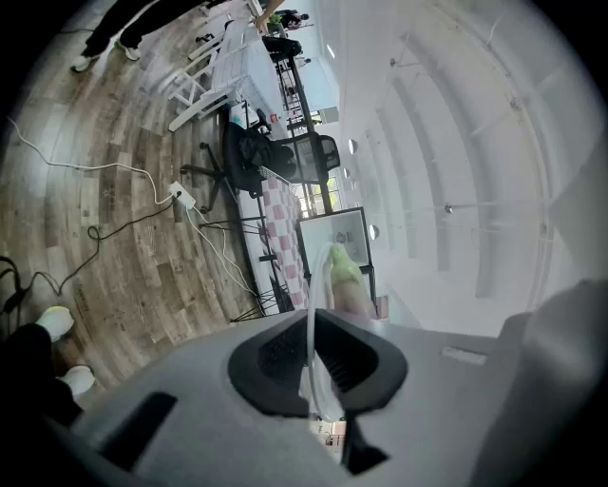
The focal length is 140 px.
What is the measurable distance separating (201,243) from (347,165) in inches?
229.78

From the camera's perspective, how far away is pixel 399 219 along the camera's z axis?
15.647ft

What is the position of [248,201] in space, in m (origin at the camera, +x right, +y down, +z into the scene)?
(-0.743, -0.521, 1.715)

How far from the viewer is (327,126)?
5.24m

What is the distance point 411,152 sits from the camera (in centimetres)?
325.5

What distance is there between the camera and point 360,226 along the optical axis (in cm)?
102.5

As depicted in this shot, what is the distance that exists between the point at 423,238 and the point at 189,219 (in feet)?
17.57

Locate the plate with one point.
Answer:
(311, 322)

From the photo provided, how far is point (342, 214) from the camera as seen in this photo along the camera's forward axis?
102.2 cm

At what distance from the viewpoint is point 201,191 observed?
44.85 inches

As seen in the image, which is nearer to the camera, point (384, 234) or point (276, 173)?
point (276, 173)

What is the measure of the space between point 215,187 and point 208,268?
2.466 feet

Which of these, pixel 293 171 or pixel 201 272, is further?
pixel 293 171

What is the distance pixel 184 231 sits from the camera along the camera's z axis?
37.09 inches

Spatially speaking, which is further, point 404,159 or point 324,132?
point 324,132

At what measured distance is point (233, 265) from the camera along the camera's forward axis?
144.3cm

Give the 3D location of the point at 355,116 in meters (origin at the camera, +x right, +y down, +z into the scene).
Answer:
(1.893, -4.871, 4.350)

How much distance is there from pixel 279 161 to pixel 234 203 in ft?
2.41
